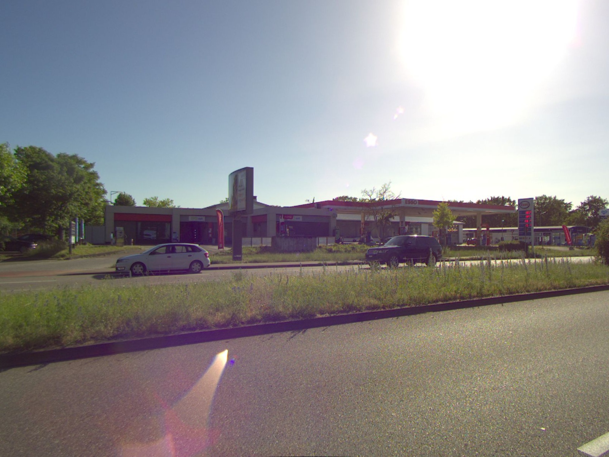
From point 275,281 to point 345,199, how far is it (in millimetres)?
43035

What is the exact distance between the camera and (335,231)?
4796cm

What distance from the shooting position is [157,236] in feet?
151

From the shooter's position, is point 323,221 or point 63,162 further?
point 323,221

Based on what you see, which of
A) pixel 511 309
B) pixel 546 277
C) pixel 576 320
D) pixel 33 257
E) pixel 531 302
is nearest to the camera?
pixel 576 320

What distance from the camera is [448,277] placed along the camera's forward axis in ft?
30.0

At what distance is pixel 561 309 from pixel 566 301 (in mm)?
947

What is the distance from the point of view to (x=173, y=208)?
46.1 metres

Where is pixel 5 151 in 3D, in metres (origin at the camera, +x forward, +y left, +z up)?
(25.57, 20.02, 4.95)

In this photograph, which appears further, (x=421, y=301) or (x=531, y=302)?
(x=531, y=302)

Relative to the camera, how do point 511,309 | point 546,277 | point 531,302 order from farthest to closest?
point 546,277 > point 531,302 > point 511,309

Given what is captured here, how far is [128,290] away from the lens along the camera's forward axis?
6703 millimetres

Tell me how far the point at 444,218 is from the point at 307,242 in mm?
13638

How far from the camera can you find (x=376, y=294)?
707 centimetres

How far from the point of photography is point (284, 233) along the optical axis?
113 ft

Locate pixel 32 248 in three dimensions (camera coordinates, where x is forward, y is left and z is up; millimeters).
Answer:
(26249, 18769, -1339)

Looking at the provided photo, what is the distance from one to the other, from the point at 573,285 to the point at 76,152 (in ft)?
158

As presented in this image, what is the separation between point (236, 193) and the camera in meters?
25.2

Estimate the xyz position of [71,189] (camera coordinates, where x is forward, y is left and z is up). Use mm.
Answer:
(28128, 17214, 2793)

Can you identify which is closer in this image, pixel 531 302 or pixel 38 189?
pixel 531 302

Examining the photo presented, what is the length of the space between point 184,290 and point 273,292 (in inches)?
61.5

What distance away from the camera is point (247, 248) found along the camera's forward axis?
3180cm

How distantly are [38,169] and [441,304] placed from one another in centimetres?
3192
